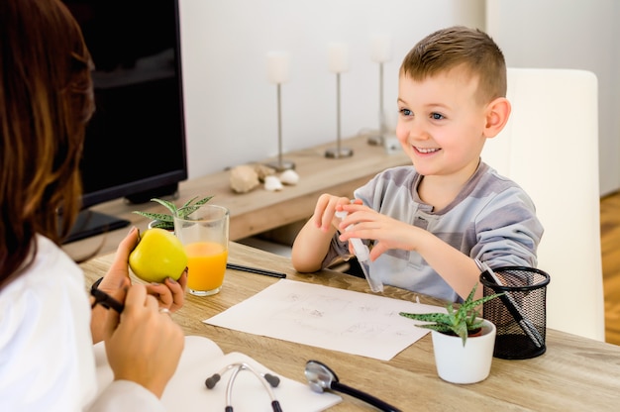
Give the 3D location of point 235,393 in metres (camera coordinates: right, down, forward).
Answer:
(-0.09, 0.23, 1.04)

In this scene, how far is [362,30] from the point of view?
3.52 meters

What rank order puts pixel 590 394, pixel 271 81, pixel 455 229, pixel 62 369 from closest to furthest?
pixel 62 369, pixel 590 394, pixel 455 229, pixel 271 81

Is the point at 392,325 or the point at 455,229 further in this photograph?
the point at 455,229

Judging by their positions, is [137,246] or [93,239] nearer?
[137,246]

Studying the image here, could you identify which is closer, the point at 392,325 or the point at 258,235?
the point at 392,325

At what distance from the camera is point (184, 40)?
2850 millimetres

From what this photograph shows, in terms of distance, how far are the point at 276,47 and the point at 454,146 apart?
5.98 feet

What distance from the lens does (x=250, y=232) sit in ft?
8.52

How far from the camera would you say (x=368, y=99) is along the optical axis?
3.66 metres

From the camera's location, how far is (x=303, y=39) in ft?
10.8

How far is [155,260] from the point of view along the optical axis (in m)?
1.20

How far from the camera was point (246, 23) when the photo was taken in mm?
3047

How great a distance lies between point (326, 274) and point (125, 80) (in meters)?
1.21

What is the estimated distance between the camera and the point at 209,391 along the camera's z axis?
1.05 meters

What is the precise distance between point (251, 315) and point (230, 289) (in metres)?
0.13

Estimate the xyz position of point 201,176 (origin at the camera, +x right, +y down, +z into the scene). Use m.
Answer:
(-0.39, -0.11, 3.02)

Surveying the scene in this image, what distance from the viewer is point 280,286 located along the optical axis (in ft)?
4.66

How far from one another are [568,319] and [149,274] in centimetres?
94

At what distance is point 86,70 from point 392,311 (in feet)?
2.12

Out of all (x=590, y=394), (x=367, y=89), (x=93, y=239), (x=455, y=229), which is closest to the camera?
(x=590, y=394)

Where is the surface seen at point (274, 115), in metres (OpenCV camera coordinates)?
(-0.14, -0.35, 3.25)

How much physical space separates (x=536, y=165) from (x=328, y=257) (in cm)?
54
